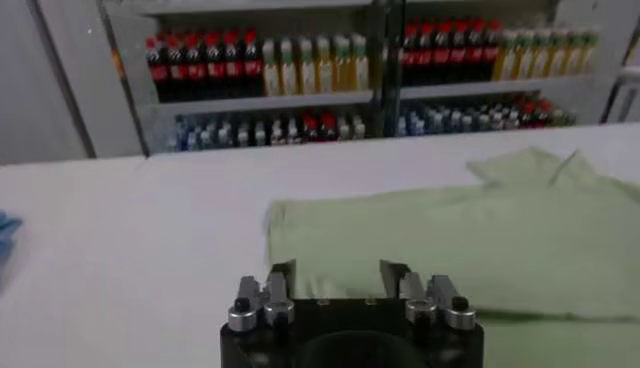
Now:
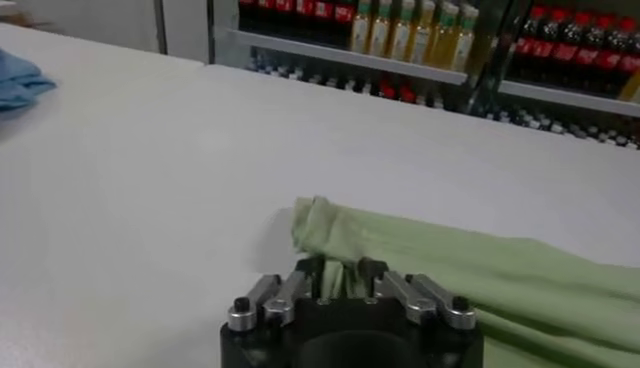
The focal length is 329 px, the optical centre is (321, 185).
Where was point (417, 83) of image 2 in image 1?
[334, 108]
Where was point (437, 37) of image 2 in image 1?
[338, 68]
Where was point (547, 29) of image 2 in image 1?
[422, 41]
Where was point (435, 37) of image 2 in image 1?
[337, 68]
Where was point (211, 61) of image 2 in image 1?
[143, 141]
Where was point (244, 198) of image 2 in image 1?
[223, 268]
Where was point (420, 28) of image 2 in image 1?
[322, 64]
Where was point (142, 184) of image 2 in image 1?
[139, 284]
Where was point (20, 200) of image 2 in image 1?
[45, 330]
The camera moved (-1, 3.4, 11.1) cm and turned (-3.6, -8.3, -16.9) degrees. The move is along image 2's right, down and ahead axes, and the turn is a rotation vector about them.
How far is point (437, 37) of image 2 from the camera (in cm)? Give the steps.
Same point in image 1: (338, 68)
Lens distortion: small
Without the rotation = (338, 68) rotated by (3.6, 8.3, 16.9) degrees = (425, 59)
Shift in y = 59 - 37 = 22 px
Pixels from centre = 59 - 185 = -126 px
Depth = (focal length * move down - pixels from centre * move ahead) / shift = (329 * 3.4 - (-126) * 11.1) / 22 = (1118.6 - (-1398.6)) / 22 = 2517.2 / 22 = 114.4 cm
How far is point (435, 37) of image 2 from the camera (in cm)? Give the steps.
Same point in image 1: (337, 68)
Lens distortion: small
Without the rotation = (337, 68) rotated by (3.6, 8.3, 16.9) degrees = (424, 59)
Shift in y = 59 - 37 = 22 px
Pixels from centre = 59 - 185 = -126 px
Depth = (focal length * move down - pixels from centre * move ahead) / shift = (329 * 3.4 - (-126) * 11.1) / 22 = (1118.6 - (-1398.6)) / 22 = 2517.2 / 22 = 114.4 cm
